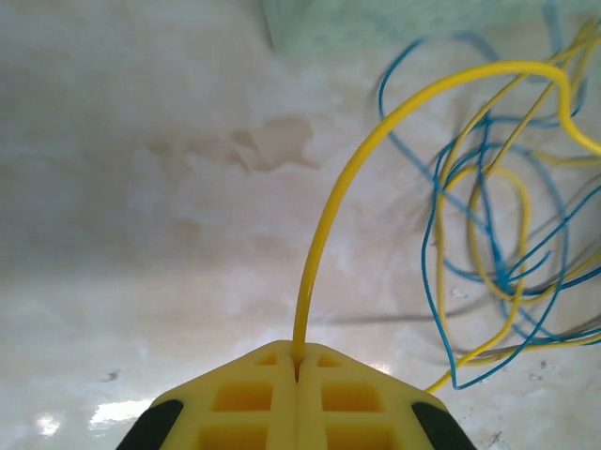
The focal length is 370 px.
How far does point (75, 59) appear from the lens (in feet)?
0.498

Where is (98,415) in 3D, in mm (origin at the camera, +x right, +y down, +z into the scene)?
(-84, 81, 157)

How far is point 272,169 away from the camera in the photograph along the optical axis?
0.575 feet

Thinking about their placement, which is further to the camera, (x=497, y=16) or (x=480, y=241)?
(x=480, y=241)

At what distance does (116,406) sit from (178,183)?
0.332ft

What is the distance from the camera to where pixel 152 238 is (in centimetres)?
16.2

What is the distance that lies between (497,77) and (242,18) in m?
0.145

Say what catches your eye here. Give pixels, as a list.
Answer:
- yellow cable (300, 319)

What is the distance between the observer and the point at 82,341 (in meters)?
0.155

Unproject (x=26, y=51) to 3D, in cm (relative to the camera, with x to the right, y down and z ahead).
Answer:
(-10.8, -7.1, 14.7)

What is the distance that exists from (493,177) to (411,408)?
0.606 feet

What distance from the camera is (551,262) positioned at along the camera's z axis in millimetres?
223

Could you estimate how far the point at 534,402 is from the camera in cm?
22.1

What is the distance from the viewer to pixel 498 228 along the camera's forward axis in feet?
0.693

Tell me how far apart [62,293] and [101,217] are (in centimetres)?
3.5

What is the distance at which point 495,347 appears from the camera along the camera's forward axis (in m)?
0.213

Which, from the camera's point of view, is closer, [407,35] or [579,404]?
[407,35]

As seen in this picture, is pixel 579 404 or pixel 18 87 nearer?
pixel 18 87
